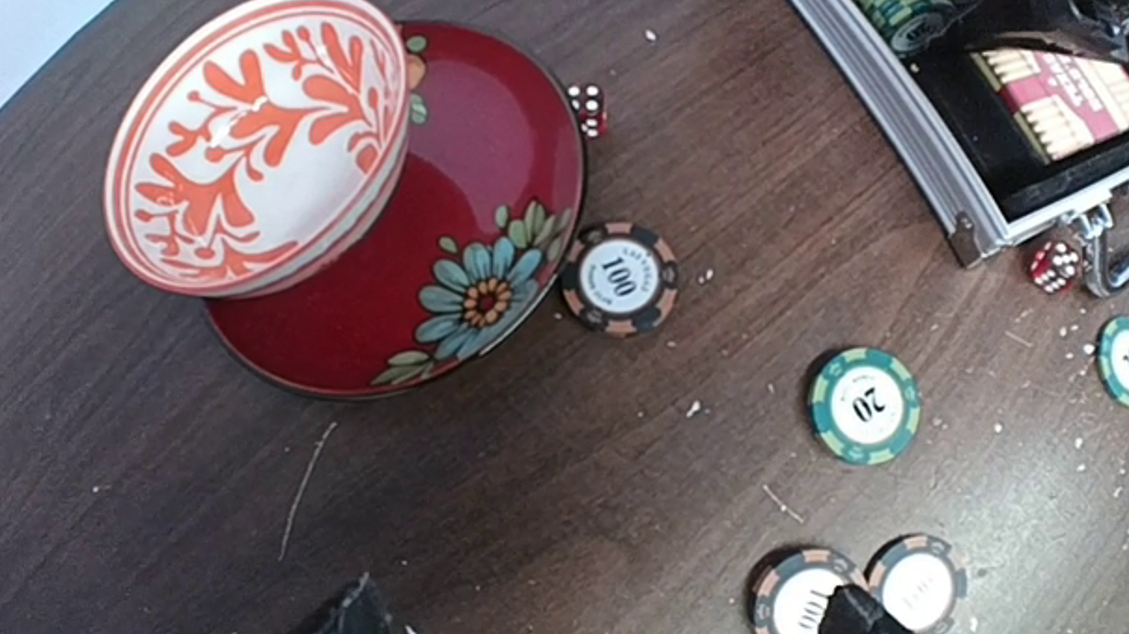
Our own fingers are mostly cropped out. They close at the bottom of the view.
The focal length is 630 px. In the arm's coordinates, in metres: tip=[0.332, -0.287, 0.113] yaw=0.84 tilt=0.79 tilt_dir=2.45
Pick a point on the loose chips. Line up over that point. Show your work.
Loose chips: pixel (863, 405)
Where the gripper would land: (610, 579)
Gap right in the picture ≈ 0.085 m
Gap up in the picture ≈ 0.055 m
Picture right, in the arm's axes = (cos(yaw), sin(yaw)) = (cos(0.84), sin(0.84)) = (0.667, 0.745)
Picture up, in the arm's axes = (-sin(yaw), cos(yaw)) = (-0.745, 0.667)
Move = gap right * picture right + gap up * picture up = 0.085 * (0.667, 0.745) + 0.055 * (-0.745, 0.667) = (0.016, 0.100) m
Target = tip + move = (0.332, -0.287) + (0.016, 0.100) = (0.348, -0.187) m
Distance to move = sqrt(0.016^2 + 0.100^2) = 0.101 m
Already lined up (within 0.02 m)? 0.101 >= 0.02, so no
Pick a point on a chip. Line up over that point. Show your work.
Chip: pixel (620, 278)
Where the gripper would land: (610, 579)
Gap right in the picture ≈ 0.003 m
Gap up in the picture ≈ 0.100 m
Picture right, in the arm's axes = (cos(yaw), sin(yaw)) = (cos(0.84), sin(0.84)) = (0.667, 0.745)
Picture up, in the arm's axes = (-sin(yaw), cos(yaw)) = (-0.745, 0.667)
Move = gap right * picture right + gap up * picture up = 0.003 * (0.667, 0.745) + 0.100 * (-0.745, 0.667) = (-0.072, 0.069) m
Target = tip + move = (0.332, -0.287) + (-0.072, 0.069) = (0.260, -0.218) m
Distance to move = sqrt((-0.072)^2 + 0.069^2) = 0.100 m
Already lined up (within 0.02 m)? 0.100 >= 0.02, so no
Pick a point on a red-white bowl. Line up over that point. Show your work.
Red-white bowl: pixel (256, 142)
Where the gripper would land: (610, 579)
Gap right in the picture ≈ -0.138 m
Gap up in the picture ≈ 0.150 m
Picture right, in the arm's axes = (cos(yaw), sin(yaw)) = (cos(0.84), sin(0.84)) = (0.667, 0.745)
Picture up, in the arm's axes = (-sin(yaw), cos(yaw)) = (-0.745, 0.667)
Move = gap right * picture right + gap up * picture up = -0.138 * (0.667, 0.745) + 0.150 * (-0.745, 0.667) = (-0.204, -0.003) m
Target = tip + move = (0.332, -0.287) + (-0.204, -0.003) = (0.128, -0.290) m
Distance to move = sqrt((-0.204)^2 + (-0.003)^2) = 0.204 m
Already lined up (within 0.02 m)? 0.204 >= 0.02, so no
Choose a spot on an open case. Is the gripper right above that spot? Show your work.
Open case: pixel (859, 73)
Where the gripper would land: (610, 579)
Gap right in the picture ≈ 0.105 m
Gap up in the picture ≈ 0.190 m
Picture right, in the arm's axes = (cos(yaw), sin(yaw)) = (cos(0.84), sin(0.84)) = (0.667, 0.745)
Picture up, in the arm's axes = (-sin(yaw), cos(yaw)) = (-0.745, 0.667)
Move = gap right * picture right + gap up * picture up = 0.105 * (0.667, 0.745) + 0.190 * (-0.745, 0.667) = (-0.072, 0.205) m
Target = tip + move = (0.332, -0.287) + (-0.072, 0.205) = (0.260, -0.082) m
Distance to move = sqrt((-0.072)^2 + 0.205^2) = 0.217 m
Lined up (within 0.02 m)? 0.217 >= 0.02, so no
